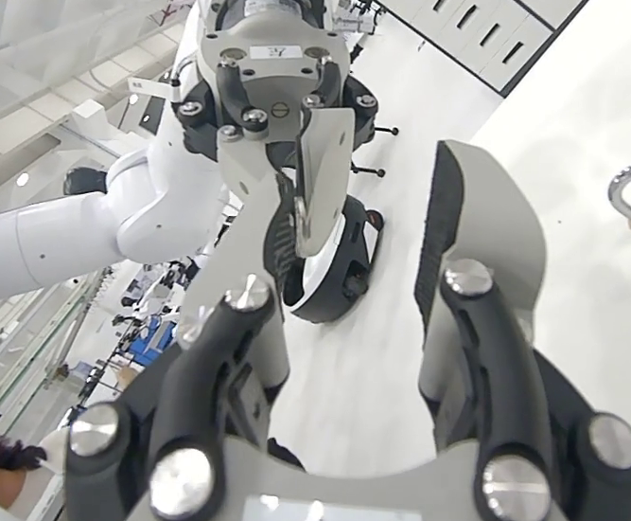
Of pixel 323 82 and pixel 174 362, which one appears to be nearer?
pixel 174 362

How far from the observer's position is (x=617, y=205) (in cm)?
23.3

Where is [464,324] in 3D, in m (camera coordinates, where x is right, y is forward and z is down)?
(0.026, 0.081, 0.011)

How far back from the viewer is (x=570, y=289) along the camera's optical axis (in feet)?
0.995

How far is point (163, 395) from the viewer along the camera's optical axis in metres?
0.076

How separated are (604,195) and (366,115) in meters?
0.218

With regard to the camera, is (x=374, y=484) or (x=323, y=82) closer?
(x=374, y=484)

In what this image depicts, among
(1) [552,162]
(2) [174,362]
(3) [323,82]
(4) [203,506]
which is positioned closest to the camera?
(4) [203,506]

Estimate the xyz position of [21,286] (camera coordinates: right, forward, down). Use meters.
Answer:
(-0.296, 0.466, 0.026)

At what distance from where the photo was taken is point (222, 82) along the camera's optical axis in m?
0.181

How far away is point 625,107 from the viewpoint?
1.045ft

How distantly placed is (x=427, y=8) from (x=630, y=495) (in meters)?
2.297

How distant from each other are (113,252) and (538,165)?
422mm

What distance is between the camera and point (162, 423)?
0.070 meters

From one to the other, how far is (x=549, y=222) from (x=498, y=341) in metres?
0.318

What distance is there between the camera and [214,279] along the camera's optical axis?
0.316 ft

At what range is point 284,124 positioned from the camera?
19.5 centimetres

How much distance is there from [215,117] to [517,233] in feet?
0.495

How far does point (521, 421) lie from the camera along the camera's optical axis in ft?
0.217

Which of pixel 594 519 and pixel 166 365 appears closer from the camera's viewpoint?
pixel 594 519

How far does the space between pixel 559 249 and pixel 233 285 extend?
0.305 metres

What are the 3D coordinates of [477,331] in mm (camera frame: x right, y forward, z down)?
(28, 78, 12)

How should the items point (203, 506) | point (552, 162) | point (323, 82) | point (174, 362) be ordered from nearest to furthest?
point (203, 506), point (174, 362), point (323, 82), point (552, 162)
